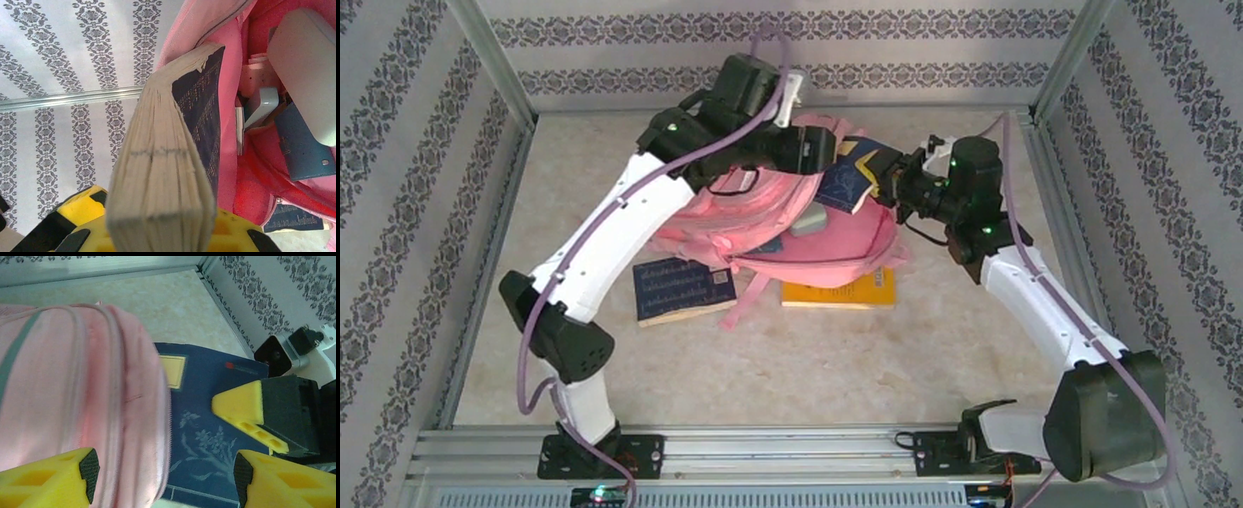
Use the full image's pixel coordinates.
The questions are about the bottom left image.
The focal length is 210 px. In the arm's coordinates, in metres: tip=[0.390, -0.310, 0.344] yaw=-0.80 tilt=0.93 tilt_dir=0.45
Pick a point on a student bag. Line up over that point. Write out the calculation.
Student bag: at (79, 387)
Spot straight below the gripper: (131, 463)
Gap right in the image ~ -0.044 m
Gap up in the image ~ 0.052 m
Image right, in the arm's axes = (cos(yaw), sin(yaw)) = (cos(-0.80), sin(-0.80)) = (0.697, -0.717)
Image up, in the arm's axes = (-sin(yaw), cos(yaw)) = (0.717, 0.697)
Move = gap right * image right + gap up * image up = -0.044 * (0.697, -0.717) + 0.052 * (0.717, 0.697) = (0.007, 0.068) m
Goal = tip + move = (0.390, -0.310) + (0.007, 0.068) = (0.397, -0.242) m
Distance to move = sqrt(0.007**2 + 0.068**2) = 0.068 m
Already lined up (within 0.02 m)? 0.068 >= 0.02, so no
